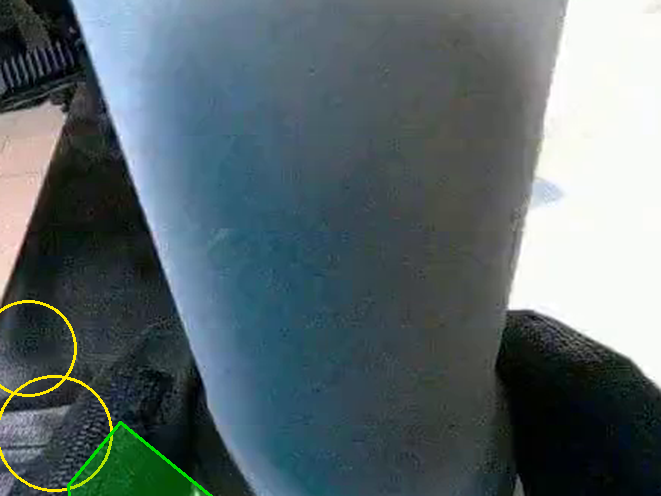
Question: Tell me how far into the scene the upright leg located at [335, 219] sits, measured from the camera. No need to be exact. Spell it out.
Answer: five centimetres

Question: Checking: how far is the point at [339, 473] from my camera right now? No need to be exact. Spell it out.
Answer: seven centimetres

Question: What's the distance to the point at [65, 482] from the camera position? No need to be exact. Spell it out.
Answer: six centimetres

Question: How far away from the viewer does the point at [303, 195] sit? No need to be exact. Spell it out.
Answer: five centimetres

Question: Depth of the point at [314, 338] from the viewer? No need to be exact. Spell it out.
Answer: six centimetres

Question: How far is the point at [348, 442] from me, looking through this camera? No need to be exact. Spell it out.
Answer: seven centimetres

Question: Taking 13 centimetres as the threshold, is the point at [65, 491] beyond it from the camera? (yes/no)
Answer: no

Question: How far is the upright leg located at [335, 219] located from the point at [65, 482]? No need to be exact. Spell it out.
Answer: four centimetres

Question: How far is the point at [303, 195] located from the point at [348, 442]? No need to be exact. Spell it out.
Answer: three centimetres

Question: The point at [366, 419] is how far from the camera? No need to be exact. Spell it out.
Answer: seven centimetres

